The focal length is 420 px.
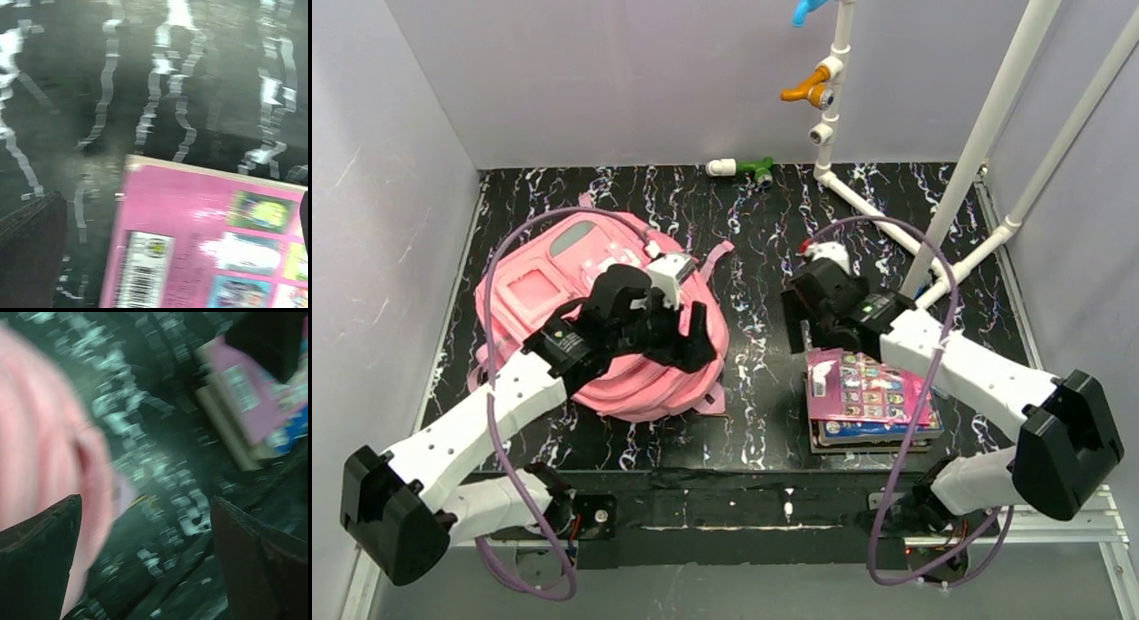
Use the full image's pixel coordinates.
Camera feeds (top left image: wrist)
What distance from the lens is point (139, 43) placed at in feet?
0.775

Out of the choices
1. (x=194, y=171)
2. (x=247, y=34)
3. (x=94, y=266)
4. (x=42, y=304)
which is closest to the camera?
(x=42, y=304)

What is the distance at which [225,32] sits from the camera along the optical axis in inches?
9.26

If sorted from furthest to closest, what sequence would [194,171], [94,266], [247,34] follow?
[94,266] → [247,34] → [194,171]

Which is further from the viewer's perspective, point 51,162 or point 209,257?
point 51,162

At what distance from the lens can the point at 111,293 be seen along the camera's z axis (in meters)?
0.216

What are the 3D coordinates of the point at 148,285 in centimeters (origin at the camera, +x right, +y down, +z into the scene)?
(-0.2, 6.7, 21.4)

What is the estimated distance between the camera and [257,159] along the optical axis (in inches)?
9.96

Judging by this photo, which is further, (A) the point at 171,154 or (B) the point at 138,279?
(A) the point at 171,154

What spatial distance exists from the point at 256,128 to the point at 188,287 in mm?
101

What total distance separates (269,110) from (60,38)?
0.128 metres

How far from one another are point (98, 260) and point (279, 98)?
151mm

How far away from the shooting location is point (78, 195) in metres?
0.256

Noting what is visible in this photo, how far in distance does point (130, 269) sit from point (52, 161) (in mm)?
82

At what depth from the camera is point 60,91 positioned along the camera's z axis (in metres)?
0.242

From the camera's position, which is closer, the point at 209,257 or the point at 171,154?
the point at 209,257

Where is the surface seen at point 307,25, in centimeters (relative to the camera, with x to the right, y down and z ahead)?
(9.0, -7.6, 23.5)

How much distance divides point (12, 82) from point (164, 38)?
0.292 feet

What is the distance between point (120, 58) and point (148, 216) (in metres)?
0.092

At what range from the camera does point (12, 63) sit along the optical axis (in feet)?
0.779

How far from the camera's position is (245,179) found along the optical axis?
0.204 metres

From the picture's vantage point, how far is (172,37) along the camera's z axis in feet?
0.772

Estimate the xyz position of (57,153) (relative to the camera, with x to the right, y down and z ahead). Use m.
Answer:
(-0.056, 0.000, 0.250)
